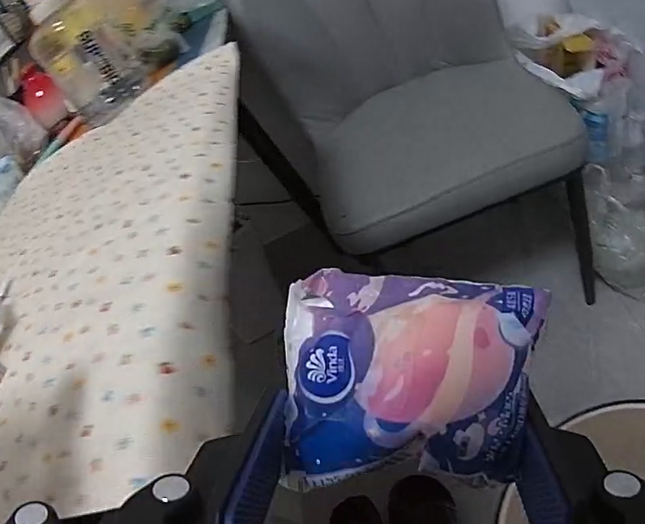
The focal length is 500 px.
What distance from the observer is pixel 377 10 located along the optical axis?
0.90m

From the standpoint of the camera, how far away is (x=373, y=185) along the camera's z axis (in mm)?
774

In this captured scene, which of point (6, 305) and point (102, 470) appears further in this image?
point (6, 305)

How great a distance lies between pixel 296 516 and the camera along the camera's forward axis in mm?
935

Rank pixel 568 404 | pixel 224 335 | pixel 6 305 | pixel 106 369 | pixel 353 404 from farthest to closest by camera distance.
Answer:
pixel 568 404 > pixel 6 305 > pixel 224 335 > pixel 106 369 > pixel 353 404

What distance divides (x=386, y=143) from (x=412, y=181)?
0.423 ft

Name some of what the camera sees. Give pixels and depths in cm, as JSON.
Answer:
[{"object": "grey chair", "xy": [393, 58], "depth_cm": 95.0}, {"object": "purple Vinda tissue wrapper", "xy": [417, 374], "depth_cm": 10.3}]

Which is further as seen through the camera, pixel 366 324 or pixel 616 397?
pixel 616 397

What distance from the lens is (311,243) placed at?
1.37 meters

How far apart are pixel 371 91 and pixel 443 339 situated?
954mm

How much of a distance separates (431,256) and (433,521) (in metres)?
0.67

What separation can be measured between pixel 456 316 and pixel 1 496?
0.29 meters

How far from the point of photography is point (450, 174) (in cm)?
71.0

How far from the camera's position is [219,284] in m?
0.30

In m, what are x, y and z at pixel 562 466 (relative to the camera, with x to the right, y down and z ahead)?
(0.043, 0.038, 0.078)

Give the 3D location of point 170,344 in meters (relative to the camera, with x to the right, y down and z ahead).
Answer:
(-0.081, 0.043, 0.252)

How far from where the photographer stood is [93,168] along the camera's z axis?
1.711 ft

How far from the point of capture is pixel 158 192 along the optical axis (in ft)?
1.23
